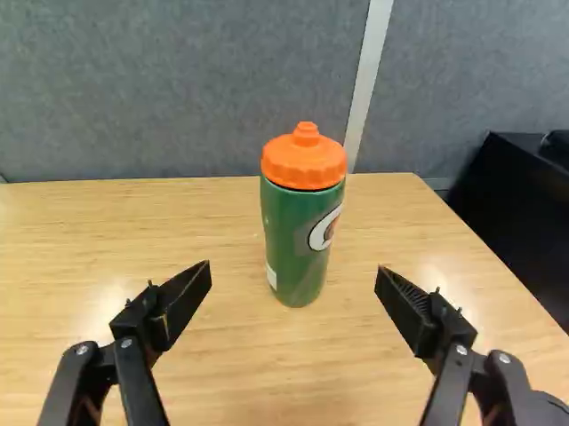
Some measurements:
is the spot at pixel (x=452, y=404) closer than 5.5cm to the camera
Yes or no? Answer: No.
How far is the logo from where the picture was taken? Roughly is fine. Answer: 19cm.
Find the green bottle and give the pixel. Answer: (x=289, y=217)
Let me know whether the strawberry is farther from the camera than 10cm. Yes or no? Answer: Not in frame.
